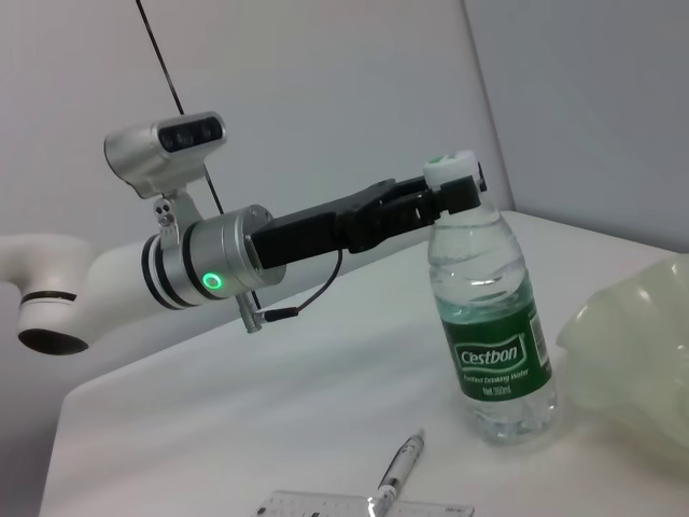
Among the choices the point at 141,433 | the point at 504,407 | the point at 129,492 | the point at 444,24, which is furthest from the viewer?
the point at 444,24

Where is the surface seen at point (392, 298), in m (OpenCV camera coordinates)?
(0.045, 0.043, 0.714)

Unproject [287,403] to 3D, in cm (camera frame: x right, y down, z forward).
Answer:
(-5.5, 12.5, 56.8)

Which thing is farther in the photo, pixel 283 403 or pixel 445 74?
pixel 445 74

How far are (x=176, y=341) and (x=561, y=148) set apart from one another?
0.51 metres

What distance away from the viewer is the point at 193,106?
2.518 feet

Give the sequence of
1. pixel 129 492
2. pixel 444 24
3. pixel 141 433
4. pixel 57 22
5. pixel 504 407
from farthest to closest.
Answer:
pixel 444 24
pixel 57 22
pixel 141 433
pixel 129 492
pixel 504 407

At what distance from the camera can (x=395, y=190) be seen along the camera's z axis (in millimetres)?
403

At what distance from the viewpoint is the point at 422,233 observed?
888 millimetres

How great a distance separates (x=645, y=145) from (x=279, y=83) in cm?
41.1

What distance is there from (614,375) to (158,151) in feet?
1.06

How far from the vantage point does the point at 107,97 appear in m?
0.73

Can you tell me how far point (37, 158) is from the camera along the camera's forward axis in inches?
28.20

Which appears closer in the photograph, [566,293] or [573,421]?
[573,421]

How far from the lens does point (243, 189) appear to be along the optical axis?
2.649 ft

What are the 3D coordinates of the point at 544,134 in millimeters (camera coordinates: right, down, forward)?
(222, -145, 754)

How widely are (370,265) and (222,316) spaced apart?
0.659 feet

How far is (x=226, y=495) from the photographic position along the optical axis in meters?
0.47

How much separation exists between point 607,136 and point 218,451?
47.6cm

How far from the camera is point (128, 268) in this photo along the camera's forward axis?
0.45 m

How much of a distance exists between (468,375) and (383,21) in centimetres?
53.4

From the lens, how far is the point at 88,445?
608 millimetres

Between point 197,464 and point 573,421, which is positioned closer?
point 573,421
